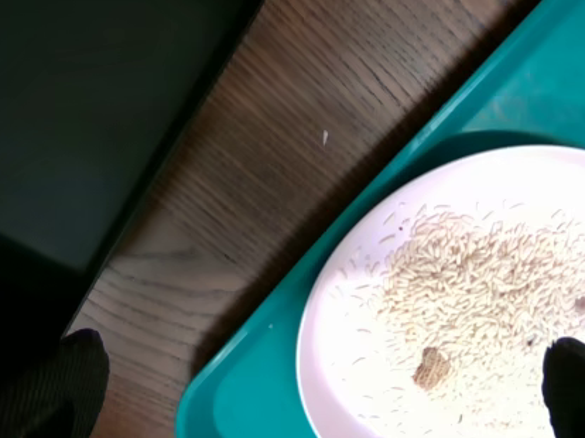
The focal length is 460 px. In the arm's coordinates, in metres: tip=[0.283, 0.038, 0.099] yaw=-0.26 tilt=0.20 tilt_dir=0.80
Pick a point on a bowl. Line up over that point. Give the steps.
Bowl: at (557, 178)
Going straight down, the gripper lands at: (301, 201)
Error right in the picture ~ 0.108 m
Error up in the picture ~ 0.012 m
Picture right, in the arm's axes = (cos(yaw), sin(yaw)) = (cos(-0.26), sin(-0.26)) = (0.966, -0.257)
Picture up, in the arm's axes = (-sin(yaw), cos(yaw)) = (0.257, 0.966)
Move = error right * picture right + error up * picture up = 0.108 * (0.966, -0.257) + 0.012 * (0.257, 0.966) = (0.107, -0.016) m
Goal = tip + move = (0.283, 0.038) + (0.107, -0.016) = (0.390, 0.022) m
Distance to move = sqrt(0.107**2 + (-0.016)**2) = 0.108 m
Lined up already (within 0.02 m)? 0.108 >= 0.02, so no
